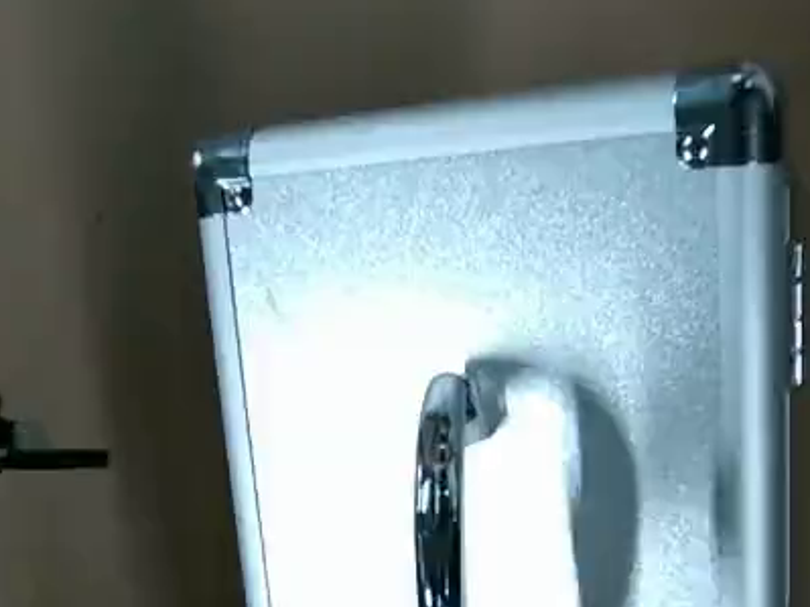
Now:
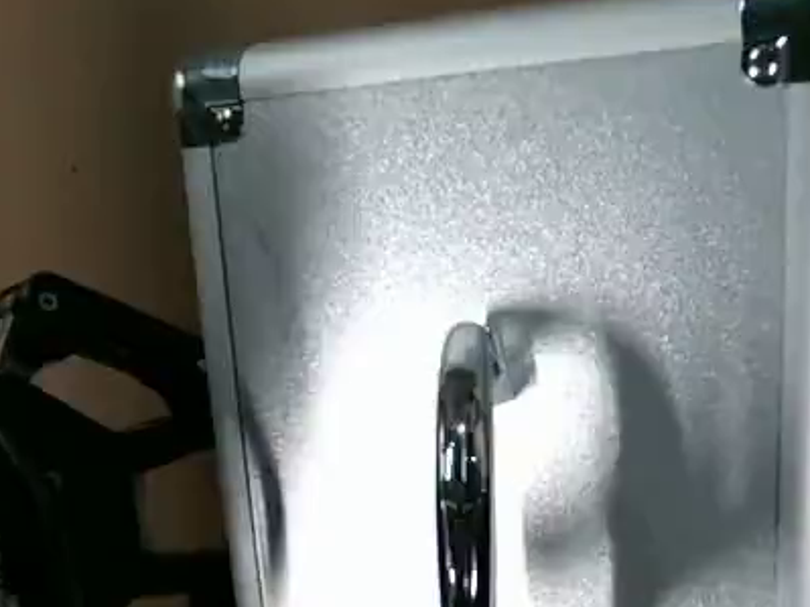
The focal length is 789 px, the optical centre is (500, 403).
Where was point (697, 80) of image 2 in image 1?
[639, 163]
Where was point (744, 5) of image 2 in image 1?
[676, 99]
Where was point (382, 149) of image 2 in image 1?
[372, 220]
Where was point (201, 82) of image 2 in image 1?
[216, 161]
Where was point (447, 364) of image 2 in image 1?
[426, 409]
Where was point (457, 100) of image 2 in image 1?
[436, 179]
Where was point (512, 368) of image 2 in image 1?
[487, 411]
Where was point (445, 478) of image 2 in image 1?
[421, 509]
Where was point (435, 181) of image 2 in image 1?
[418, 249]
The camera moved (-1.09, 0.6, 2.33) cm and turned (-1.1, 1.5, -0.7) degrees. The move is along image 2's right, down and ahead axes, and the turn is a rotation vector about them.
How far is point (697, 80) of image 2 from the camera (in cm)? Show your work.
In image 1: (639, 163)
Lens distortion: small
Corrected for the turn = (639, 163) rotated by (1.1, -1.5, 0.7) degrees = (622, 149)
Disparity in x = 622 - 697 = -75 px
Pixels from centre = 622 - 500 = 122 px
Depth = (focal length * move right - pixels from centre * move ahead) / disparity = (789 * (-1.09) - 122 * 2.33) / (-75) = (-860.01 - 284.26) / (-75) = -1144.27 / (-75) = 15.3 cm
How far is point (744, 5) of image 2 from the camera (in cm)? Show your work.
In image 1: (676, 99)
Lens distortion: small
Corrected for the turn = (676, 99) rotated by (1.1, -1.5, 0.7) degrees = (659, 85)
Disparity in x = 659 - 744 = -85 px
Pixels from centre = 659 - 500 = 159 px
Depth = (focal length * move right - pixels from centre * move ahead) / disparity = (789 * (-1.09) - 159 * 2.33) / (-85) = (-860.01 - 370.47) / (-85) = -1230.48 / (-85) = 14.5 cm
